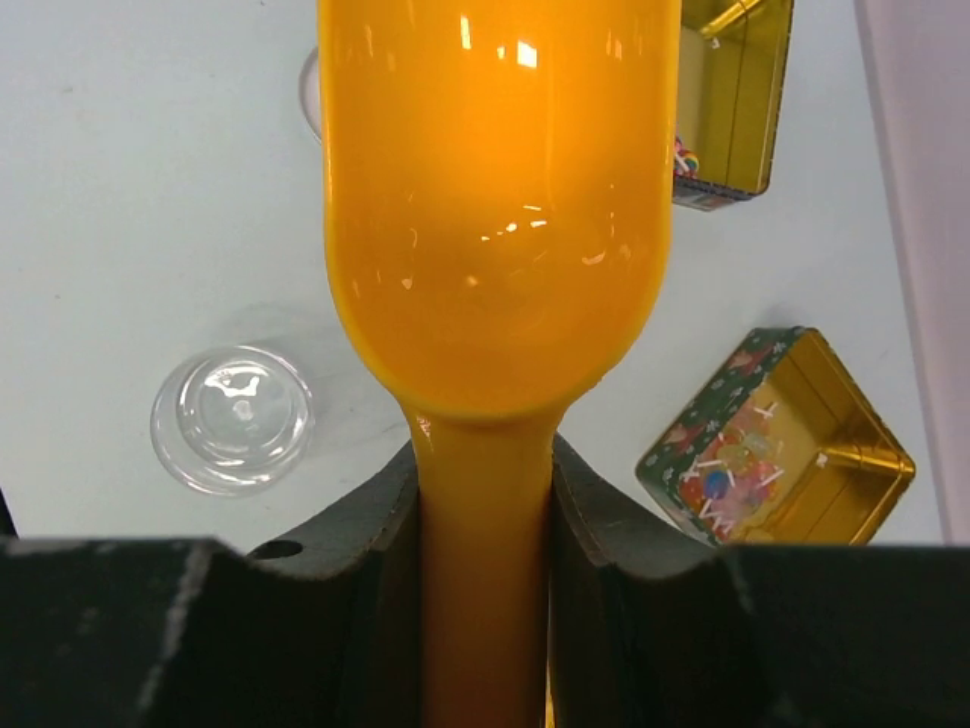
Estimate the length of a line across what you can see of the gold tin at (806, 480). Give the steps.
True span ≈ 18.3 cm
Endpoints: (703, 390), (871, 536)
Span in pixels = sqrt((871 - 703)^2 + (536 - 390)^2) = 223 px
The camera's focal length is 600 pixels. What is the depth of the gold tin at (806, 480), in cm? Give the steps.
Depth = focal length * true span / span in pixels = 600 * 18.3 / 223 = 49.2 cm
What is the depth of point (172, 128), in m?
0.355
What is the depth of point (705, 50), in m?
0.470
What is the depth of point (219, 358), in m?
0.366
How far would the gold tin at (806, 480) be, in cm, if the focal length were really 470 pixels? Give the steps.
Depth = focal length * true span / span in pixels = 470 * 18.3 / 223 = 38.6 cm
